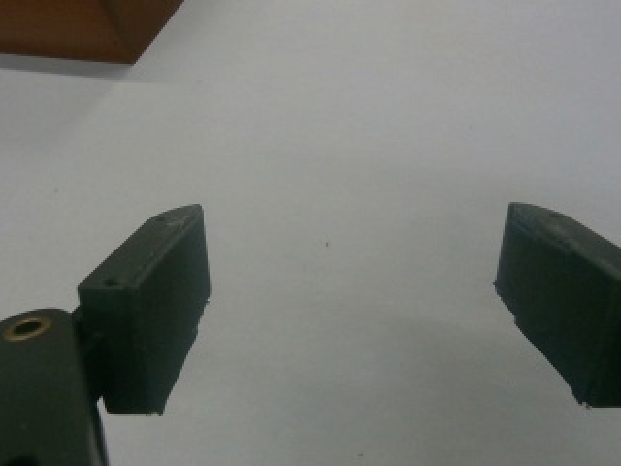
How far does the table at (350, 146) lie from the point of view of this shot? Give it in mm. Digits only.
173

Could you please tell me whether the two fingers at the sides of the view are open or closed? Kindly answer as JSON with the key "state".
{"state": "open"}

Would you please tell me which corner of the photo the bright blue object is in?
It's orange-brown, not blue; top left.

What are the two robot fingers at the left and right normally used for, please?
Grasping and holding objects

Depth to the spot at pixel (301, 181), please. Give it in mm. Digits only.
167

